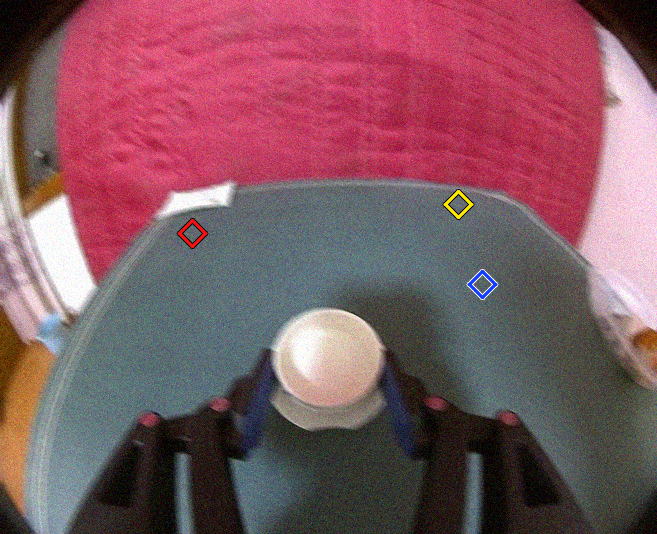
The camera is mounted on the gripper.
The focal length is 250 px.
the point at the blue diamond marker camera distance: 23cm
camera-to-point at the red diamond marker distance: 31cm
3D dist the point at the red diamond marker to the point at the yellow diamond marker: 43cm
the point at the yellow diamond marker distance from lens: 39cm
